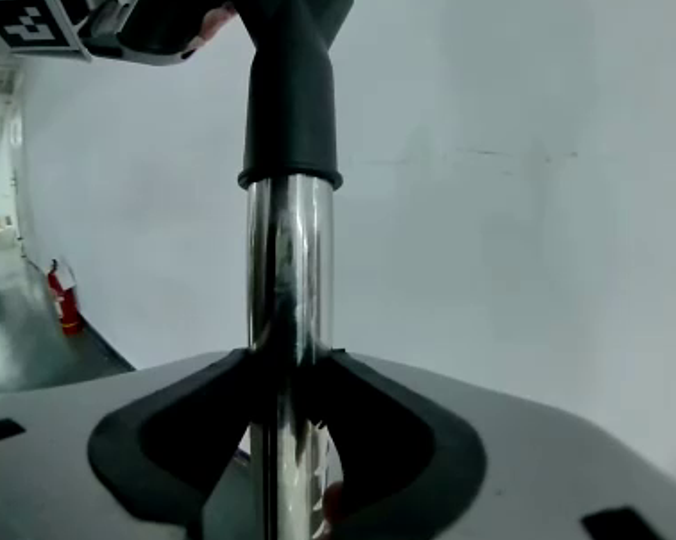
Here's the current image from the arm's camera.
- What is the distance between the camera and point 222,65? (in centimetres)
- 38.4 cm
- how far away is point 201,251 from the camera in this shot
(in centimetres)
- 56.1 cm
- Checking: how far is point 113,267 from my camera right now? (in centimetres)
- 78.7 cm
